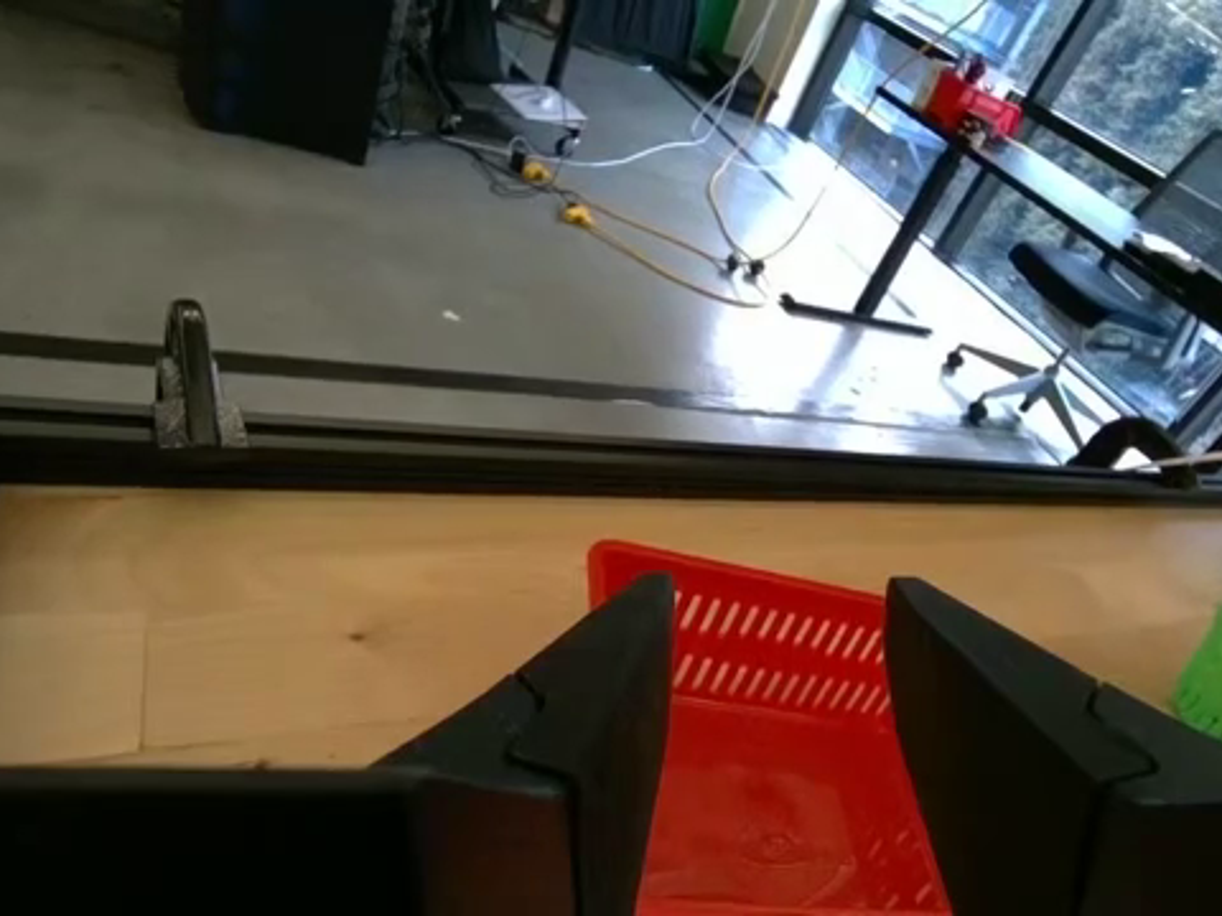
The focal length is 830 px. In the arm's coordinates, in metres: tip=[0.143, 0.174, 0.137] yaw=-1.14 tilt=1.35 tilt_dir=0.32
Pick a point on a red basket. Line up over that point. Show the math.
Red basket: pixel (785, 815)
Where the gripper would land: below the picture
Offset right in the picture ≈ 0.088 m
Offset up in the picture ≈ 0.082 m
Picture right, in the arm's axes = (cos(yaw), sin(yaw)) = (cos(-1.14), sin(-1.14)) = (0.418, -0.909)
Picture up, in the arm's axes = (-sin(yaw), cos(yaw)) = (0.909, 0.418)
Move = offset right · picture right + offset up · picture up = 0.088 · (0.418, -0.909) + 0.082 · (0.909, 0.418) = (0.111, -0.046) m
Target = tip + move = (0.143, 0.174) + (0.111, -0.046) = (0.254, 0.128) m
Distance to move = √(0.111² + (-0.046)²) = 0.120 m
Lined up before moving (within 0.02 m)? 0.120 ≥ 0.02, so no
